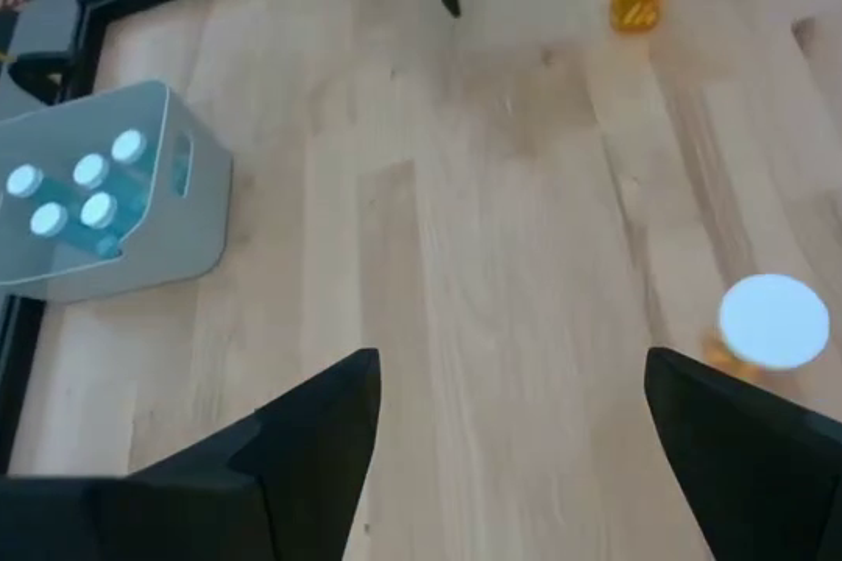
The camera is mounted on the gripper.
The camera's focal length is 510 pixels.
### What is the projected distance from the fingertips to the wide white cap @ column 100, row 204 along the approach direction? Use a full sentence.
Depth-wise, along the approach, the wide white cap @ column 100, row 204 lies in front of the fingers by 0.268 m.

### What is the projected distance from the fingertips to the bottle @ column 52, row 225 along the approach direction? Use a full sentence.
Depth-wise, along the approach, the bottle @ column 52, row 225 lies in front of the fingers by 0.270 m.

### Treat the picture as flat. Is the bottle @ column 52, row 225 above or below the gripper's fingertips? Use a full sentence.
The bottle @ column 52, row 225 appears above the gripper's fingertips in the picture.

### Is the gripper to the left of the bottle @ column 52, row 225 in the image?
No

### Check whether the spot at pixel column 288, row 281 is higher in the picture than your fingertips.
Yes.

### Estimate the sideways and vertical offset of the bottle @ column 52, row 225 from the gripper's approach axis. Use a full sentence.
The alignment correction needed for the bottle @ column 52, row 225 in the gripper's frame is 0.325 m left and 0.029 m down.

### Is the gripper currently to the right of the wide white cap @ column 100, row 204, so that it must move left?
Yes

